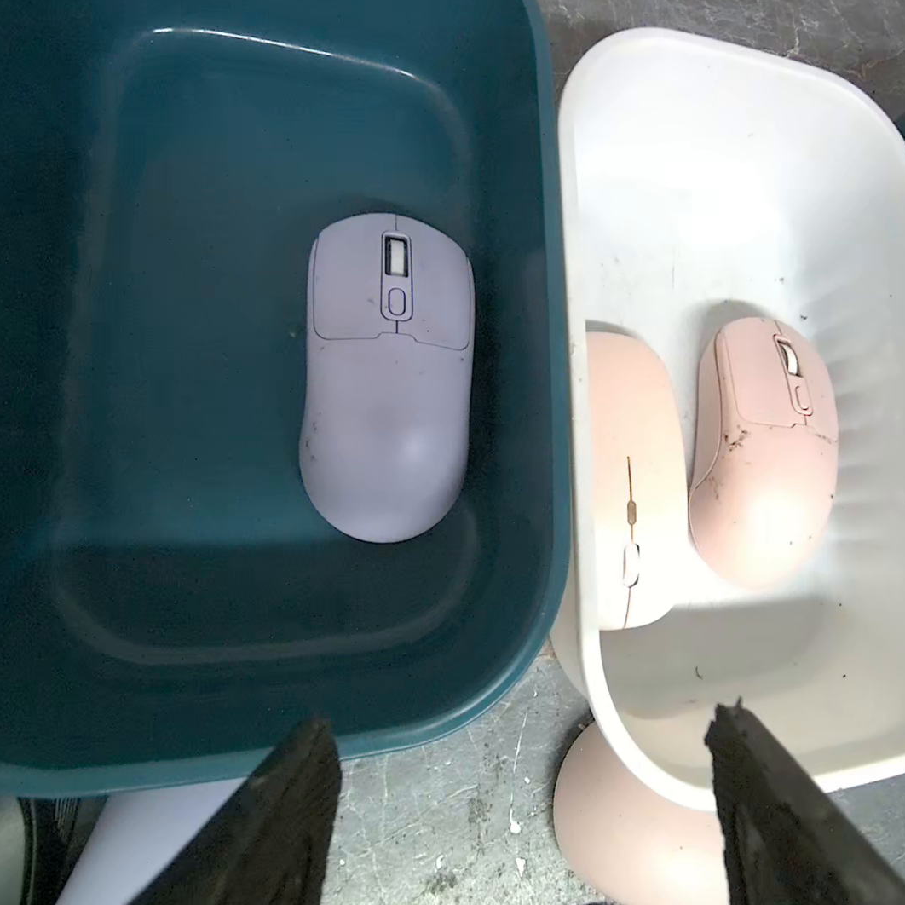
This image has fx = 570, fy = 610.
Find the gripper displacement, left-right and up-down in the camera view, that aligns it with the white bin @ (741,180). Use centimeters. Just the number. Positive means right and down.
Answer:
(10.1, -6.5)
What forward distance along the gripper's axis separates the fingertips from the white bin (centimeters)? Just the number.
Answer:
22.9
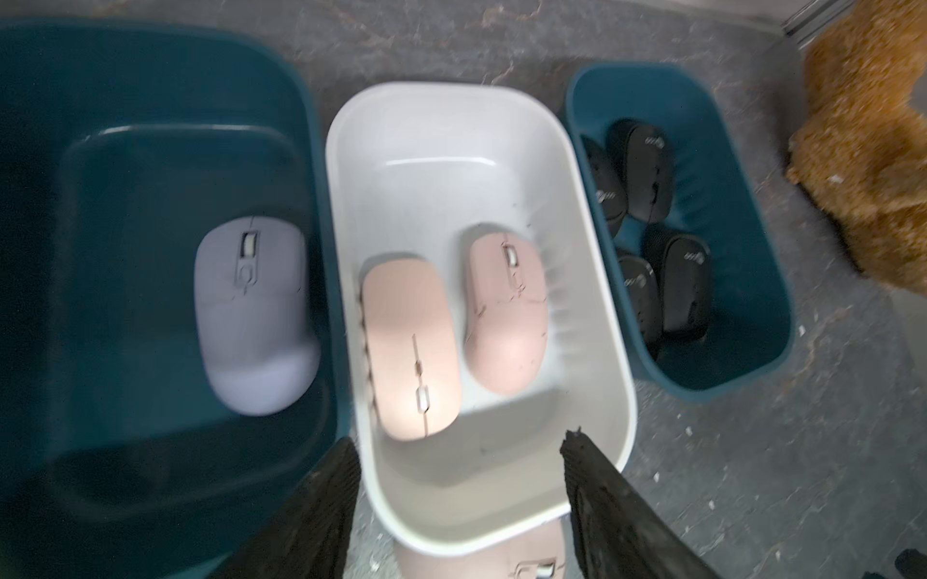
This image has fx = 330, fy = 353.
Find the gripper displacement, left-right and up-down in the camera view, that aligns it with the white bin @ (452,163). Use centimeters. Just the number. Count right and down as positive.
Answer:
(-0.8, -4.5)
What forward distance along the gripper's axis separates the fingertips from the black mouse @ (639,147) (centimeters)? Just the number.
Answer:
25.1
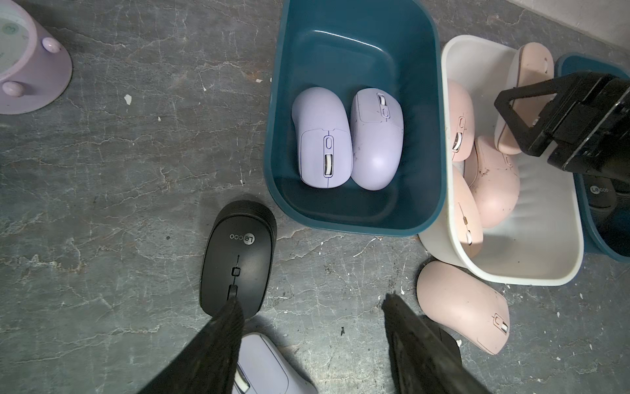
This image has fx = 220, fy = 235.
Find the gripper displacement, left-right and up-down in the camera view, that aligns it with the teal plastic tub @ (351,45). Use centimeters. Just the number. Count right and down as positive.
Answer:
(4.8, -11.3)
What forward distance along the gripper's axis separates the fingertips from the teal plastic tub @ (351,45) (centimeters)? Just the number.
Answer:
26.9
